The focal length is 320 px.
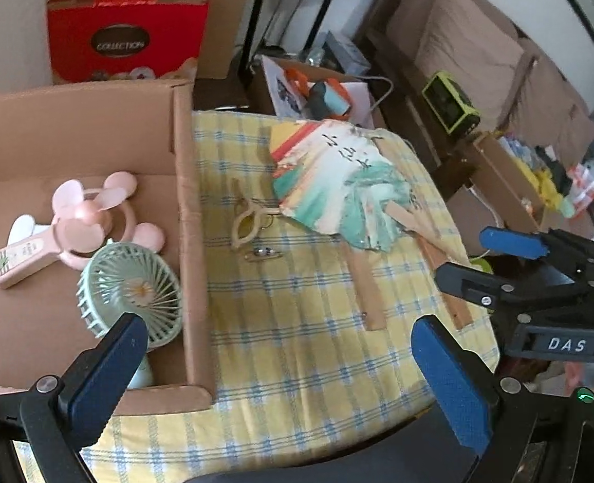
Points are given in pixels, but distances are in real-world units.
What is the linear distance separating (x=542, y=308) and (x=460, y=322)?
251mm

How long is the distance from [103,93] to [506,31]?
4.466ft

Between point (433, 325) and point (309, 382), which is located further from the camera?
point (309, 382)

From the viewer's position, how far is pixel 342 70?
0.917 m

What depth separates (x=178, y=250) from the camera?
0.892 ft

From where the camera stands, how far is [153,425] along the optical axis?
195 mm

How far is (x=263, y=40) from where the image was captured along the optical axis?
3.077ft

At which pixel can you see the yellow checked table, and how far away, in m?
[307,332], 0.280 m

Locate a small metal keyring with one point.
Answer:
(263,253)

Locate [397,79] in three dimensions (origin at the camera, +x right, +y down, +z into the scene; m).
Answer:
(0.294, -0.456, 0.792)

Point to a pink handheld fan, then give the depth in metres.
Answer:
[76,229], 0.213 metres

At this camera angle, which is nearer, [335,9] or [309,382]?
[309,382]

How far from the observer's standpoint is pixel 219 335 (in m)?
0.250

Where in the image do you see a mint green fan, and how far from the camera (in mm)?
(132, 290), 198 mm

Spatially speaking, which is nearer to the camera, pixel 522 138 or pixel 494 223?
pixel 494 223

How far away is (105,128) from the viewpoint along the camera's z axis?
0.755 feet

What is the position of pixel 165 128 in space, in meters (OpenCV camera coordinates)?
(-0.116, -0.100, 0.252)

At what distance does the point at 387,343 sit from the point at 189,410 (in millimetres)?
229

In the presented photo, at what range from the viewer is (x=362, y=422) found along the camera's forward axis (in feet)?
0.825

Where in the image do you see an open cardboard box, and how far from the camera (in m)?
[189,229], 0.167 m

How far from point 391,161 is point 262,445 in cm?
38.6

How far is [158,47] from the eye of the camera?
472 millimetres
